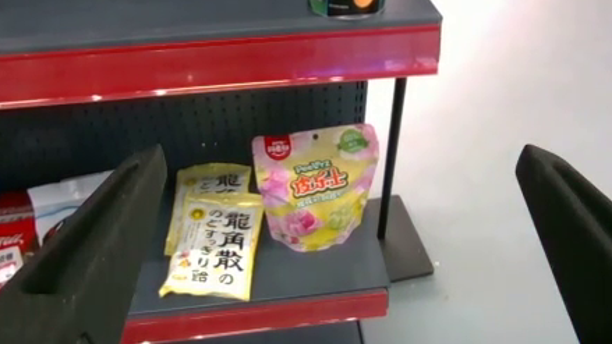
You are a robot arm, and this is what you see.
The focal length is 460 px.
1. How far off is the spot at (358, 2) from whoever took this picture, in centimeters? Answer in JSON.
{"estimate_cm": 36.6}
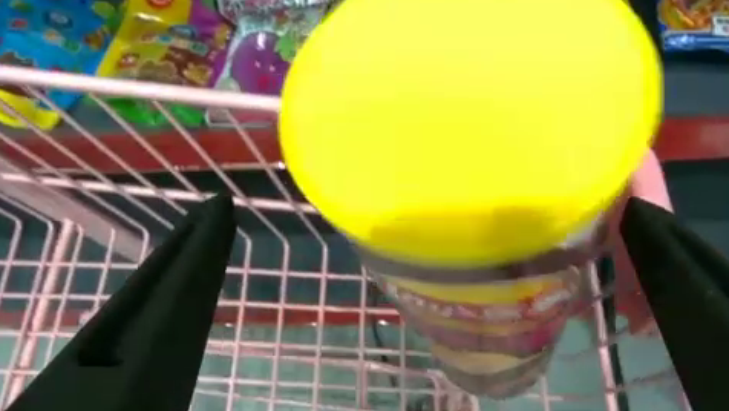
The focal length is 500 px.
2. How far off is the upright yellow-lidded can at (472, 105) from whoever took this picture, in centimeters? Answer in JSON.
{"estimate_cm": 9.1}
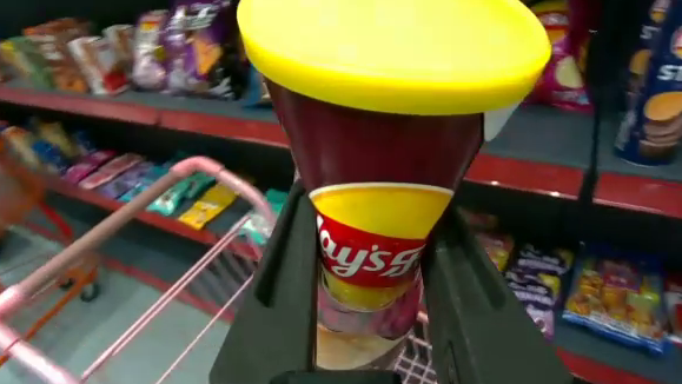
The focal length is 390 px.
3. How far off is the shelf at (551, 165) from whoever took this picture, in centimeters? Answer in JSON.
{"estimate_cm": 52.5}
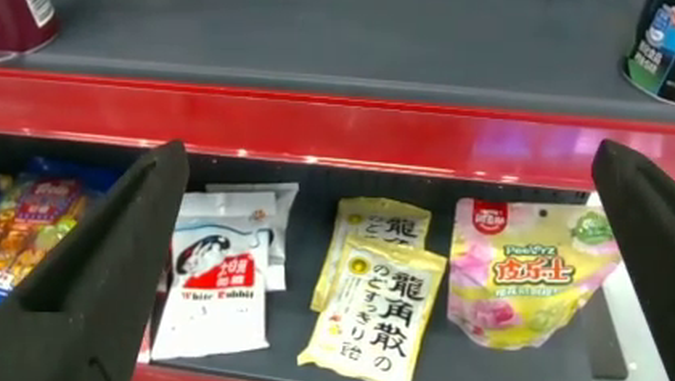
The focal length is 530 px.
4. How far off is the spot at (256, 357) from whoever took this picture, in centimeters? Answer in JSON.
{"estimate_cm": 64.0}
